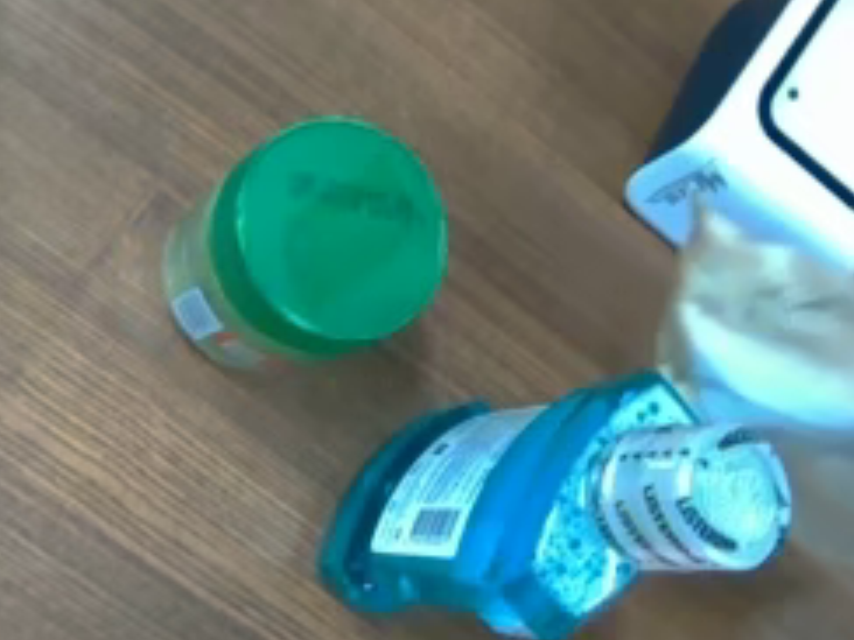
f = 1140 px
Which side of the bottle at (512, 512), left or right in the image, would need padding to protect it from a sideways knock against the green-lidded jar at (309, 246)?
Left.
If the arm must approach the bottle at (512, 512) from the side without crossing over the green-lidded jar at (309, 246) in the image, should it come from the left or right?
Right.
With y measured downward from the top of the image, whose center has the higher y number, the green-lidded jar at (309, 246) or the bottle at (512, 512)?
The bottle.
Which of the green-lidded jar at (309, 246) or the bottle at (512, 512) has the larger y coordinate if y increases downward in the image?
The bottle.
